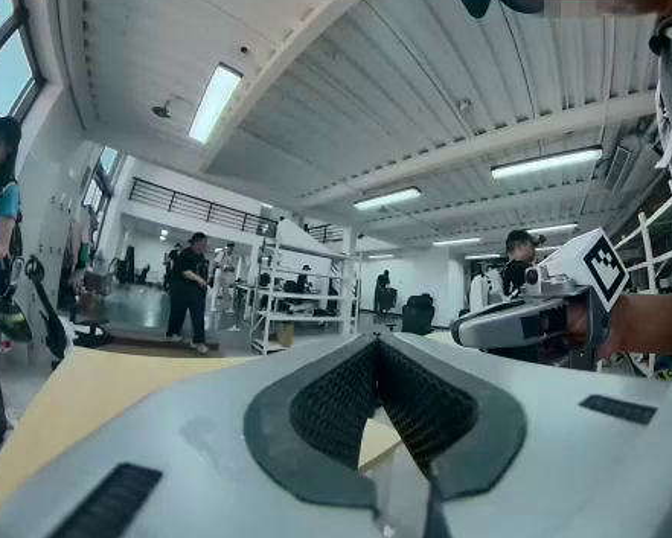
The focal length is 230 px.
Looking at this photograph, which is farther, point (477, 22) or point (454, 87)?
point (454, 87)

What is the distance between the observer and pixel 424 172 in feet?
9.367

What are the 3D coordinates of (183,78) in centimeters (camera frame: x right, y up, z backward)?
(-154.2, 169.1, -156.5)

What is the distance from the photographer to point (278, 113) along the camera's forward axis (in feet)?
6.750

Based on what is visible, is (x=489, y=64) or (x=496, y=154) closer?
(x=489, y=64)

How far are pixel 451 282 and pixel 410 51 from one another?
4478mm

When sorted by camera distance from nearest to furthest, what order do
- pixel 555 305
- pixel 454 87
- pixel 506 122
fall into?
pixel 555 305
pixel 454 87
pixel 506 122

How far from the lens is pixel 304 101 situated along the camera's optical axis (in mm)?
1846

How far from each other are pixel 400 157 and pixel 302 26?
6.375ft

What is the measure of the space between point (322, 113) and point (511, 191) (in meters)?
3.196

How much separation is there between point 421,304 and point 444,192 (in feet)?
6.075

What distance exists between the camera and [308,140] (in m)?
2.499

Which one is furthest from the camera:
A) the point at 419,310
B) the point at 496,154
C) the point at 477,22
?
the point at 419,310

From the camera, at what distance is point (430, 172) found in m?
2.834

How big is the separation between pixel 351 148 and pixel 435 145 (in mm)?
1021

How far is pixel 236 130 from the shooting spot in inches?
94.17

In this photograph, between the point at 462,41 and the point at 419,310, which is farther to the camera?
the point at 419,310

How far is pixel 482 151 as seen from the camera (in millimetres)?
1942

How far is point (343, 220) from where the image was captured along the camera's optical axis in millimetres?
4676

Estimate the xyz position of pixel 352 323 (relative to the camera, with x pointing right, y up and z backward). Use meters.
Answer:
(0.357, -1.228, -5.188)

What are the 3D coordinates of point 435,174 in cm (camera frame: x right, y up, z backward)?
(138.3, 130.6, -284.4)

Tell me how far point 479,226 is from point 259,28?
197.85 inches

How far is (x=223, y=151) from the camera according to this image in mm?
2876
